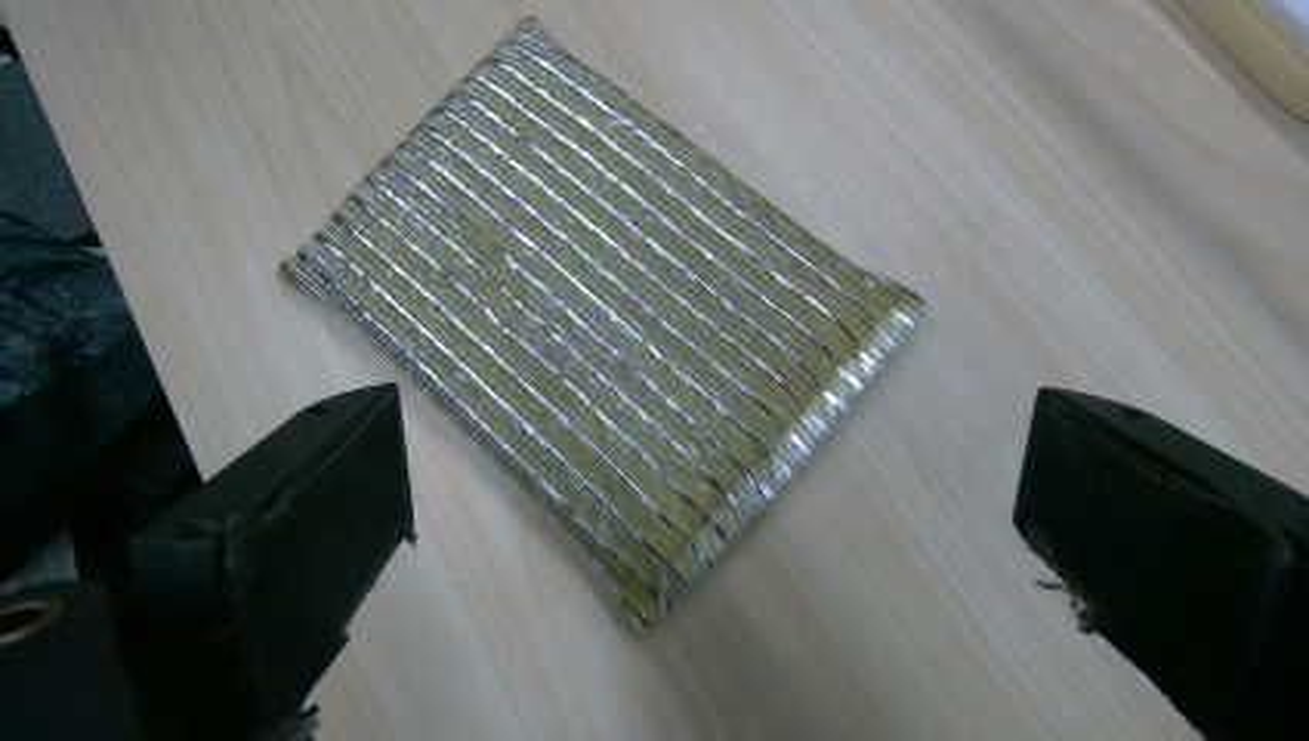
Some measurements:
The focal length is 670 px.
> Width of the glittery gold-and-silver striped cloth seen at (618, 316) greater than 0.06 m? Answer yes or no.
yes
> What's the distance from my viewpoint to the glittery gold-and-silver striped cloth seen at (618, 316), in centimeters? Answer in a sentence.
The estimated depth of the glittery gold-and-silver striped cloth seen at (618, 316) from the camera is 15.0 cm.
